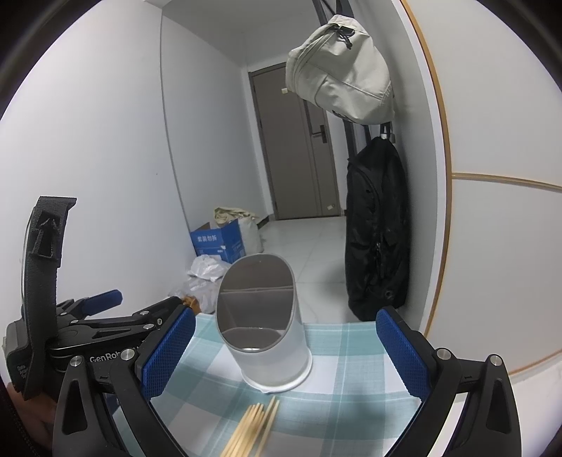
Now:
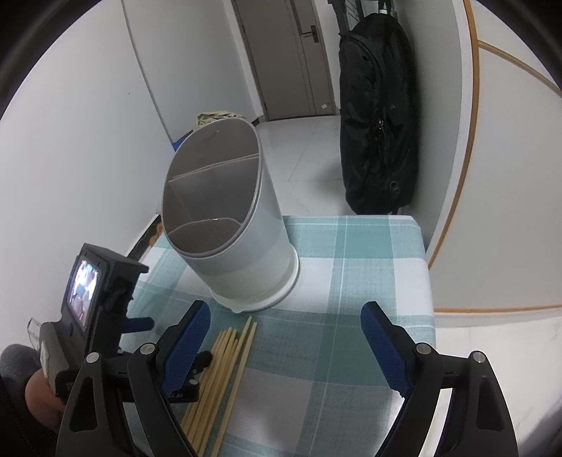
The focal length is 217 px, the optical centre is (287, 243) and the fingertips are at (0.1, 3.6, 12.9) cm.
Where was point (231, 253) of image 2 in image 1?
[269, 353]
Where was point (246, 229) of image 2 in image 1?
[283, 338]
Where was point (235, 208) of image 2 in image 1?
[272, 321]
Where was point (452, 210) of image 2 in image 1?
[433, 308]
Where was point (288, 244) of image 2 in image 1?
[306, 345]
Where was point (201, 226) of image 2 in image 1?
[248, 331]
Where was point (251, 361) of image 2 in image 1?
[275, 426]
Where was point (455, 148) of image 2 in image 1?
[432, 265]
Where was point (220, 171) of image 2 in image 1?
[264, 295]
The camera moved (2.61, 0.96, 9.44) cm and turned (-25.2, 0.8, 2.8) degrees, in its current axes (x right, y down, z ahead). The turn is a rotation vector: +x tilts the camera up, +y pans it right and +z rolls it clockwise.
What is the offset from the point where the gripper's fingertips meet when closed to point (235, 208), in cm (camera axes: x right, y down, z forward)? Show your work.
Match in image 1: (272, 321)
Lens distortion: small
With the camera's turn undone = (272, 321) rotated by (25.2, -0.8, -2.8) degrees = (271, 223)
Shift in x = 271 - 235 = 36 px
Pixels from centre = 271 - 287 = -16 px
Depth = (focal length * move right - pixels from centre * move ahead) / shift = (217 * 2.61 - (-16) * 9.44) / 36 = (566.37 - (-151.04)) / 36 = 717.41 / 36 = 19.9 cm
Right of the camera ~ -4.9 cm
Down from the camera ~ -3.3 cm
From the fingertips = (right, down, depth) - fingertips = (-4.9, -3.3, 19.9) - (0.1, 3.6, 12.9) = (-5.0, -6.9, 7.0) cm
Between the fingers? no
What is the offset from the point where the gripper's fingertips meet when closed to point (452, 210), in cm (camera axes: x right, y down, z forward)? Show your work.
Match in image 1: (433, 308)
Lens distortion: too large to triangulate
Depth by eye ~ 23.7 cm
Right of the camera ~ 23.3 cm
Down from the camera ~ -4.7 cm
From the fingertips = (right, down, depth) - fingertips = (23.3, -4.7, 23.7) - (0.1, 3.6, 12.9) = (23.2, -8.3, 10.8) cm
Between the fingers? no
